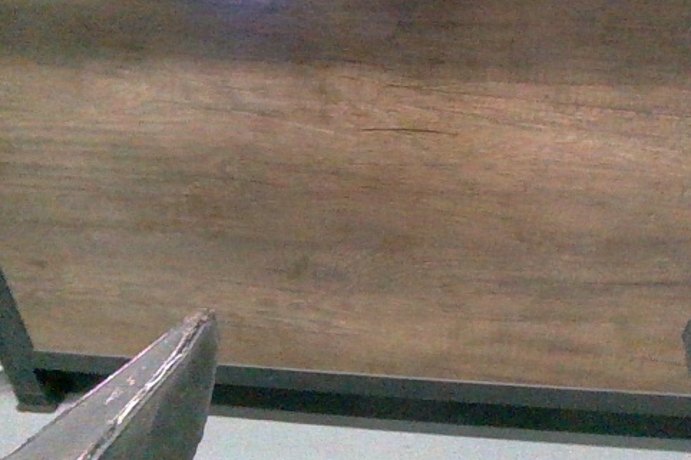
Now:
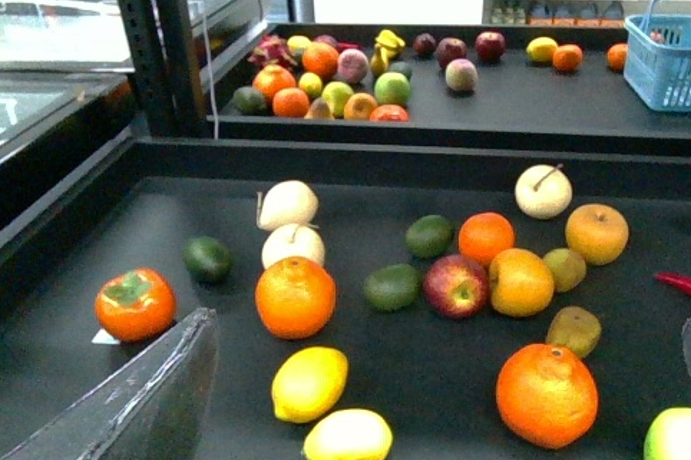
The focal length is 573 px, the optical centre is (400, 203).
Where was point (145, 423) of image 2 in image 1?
on the gripper
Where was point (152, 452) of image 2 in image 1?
on the gripper
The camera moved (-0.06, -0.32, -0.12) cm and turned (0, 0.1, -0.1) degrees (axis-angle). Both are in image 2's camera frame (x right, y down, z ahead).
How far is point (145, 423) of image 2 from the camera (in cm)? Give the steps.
Match in image 1: it moves with the camera, so can't triangulate
Depth ≈ 7.5 cm
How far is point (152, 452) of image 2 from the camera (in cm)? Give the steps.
Match in image 1: it moves with the camera, so can't triangulate
Depth ≈ 7.8 cm
